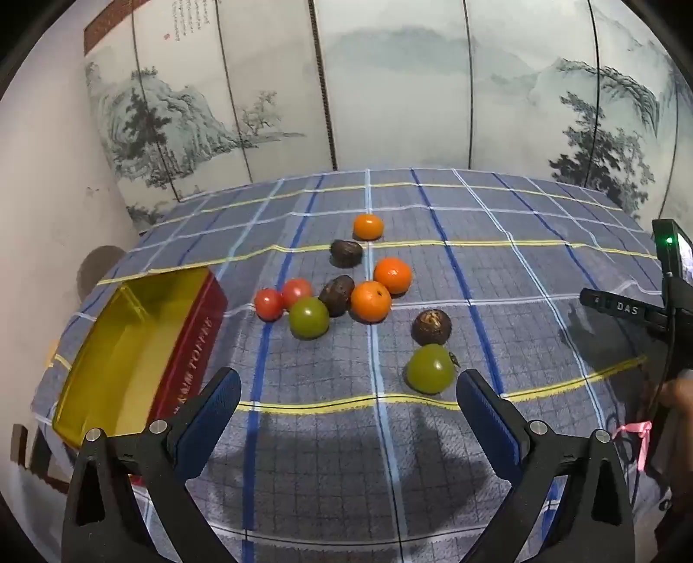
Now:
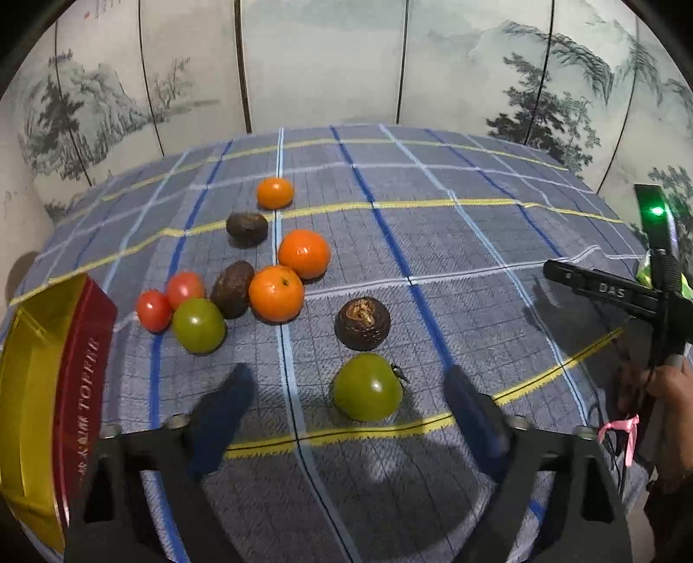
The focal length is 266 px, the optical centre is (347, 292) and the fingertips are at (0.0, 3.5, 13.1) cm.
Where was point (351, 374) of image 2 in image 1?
[420, 357]
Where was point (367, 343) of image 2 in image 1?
[433, 340]
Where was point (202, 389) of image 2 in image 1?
[306, 362]
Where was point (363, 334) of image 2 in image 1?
[431, 334]
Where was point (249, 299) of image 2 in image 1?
[351, 303]
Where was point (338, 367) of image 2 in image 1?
[411, 356]
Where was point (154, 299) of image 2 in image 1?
[271, 294]
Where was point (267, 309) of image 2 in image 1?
[365, 310]
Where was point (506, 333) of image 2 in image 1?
[541, 347]
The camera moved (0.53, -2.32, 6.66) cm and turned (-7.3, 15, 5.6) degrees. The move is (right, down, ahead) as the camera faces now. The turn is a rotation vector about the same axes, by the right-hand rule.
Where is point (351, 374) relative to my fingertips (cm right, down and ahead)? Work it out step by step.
Same point in image 1: (420, 357)
Lens distortion: small
With the camera's turn undone = (420, 357) rotated by (7.3, -15, -5.6) degrees = (352, 316)
Shift in y = 316 - 374 = -58 px
Pixels from centre = 316 - 292 = 24 px
Depth = (focal length × move down - pixels from centre × move ahead) / shift = (266 × (-2.32) - 24 × 6.66) / (-58) = (-617.12 - 159.84) / (-58) = -776.96 / (-58) = 13.4 cm
Right of the camera = (x - centre x) × depth / focal length = (351 - 347) × 13.4 / 266 = 0.2 cm
Down from the camera = (y - centre y) × depth / focal length = (374 - 292) × 13.4 / 266 = 4.1 cm
From the fingertips = (right, down, depth) - fingertips = (0.2, 4.1, 13.4) - (0.0, 3.5, 13.1) = (0.2, 0.6, 0.3) cm
Between the fingers? yes
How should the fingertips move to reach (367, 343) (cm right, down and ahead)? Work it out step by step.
Same point in image 1: (433, 340)
Lens distortion: small
With the camera's turn undone = (433, 340) rotated by (7.3, -15, -5.6) degrees = (362, 299)
Shift in y = 299 - 343 = -44 px
Pixels from centre = 299 - 292 = 7 px
Depth = (focal length × move down - pixels from centre × move ahead) / shift = (266 × (-2.32) - 7 × 6.66) / (-44) = (-617.12 - 46.62) / (-44) = -663.74 / (-44) = 15.1 cm
Right of the camera = (x - centre x) × depth / focal length = (367 - 347) × 15.1 / 266 = 1.1 cm
Down from the camera = (y - centre y) × depth / focal length = (343 - 292) × 15.1 / 266 = 2.9 cm
From the fingertips = (right, down, depth) - fingertips = (1.1, 2.9, 15.1) - (0.0, 3.5, 13.1) = (1.1, -0.6, 2.0) cm
Between the fingers? no
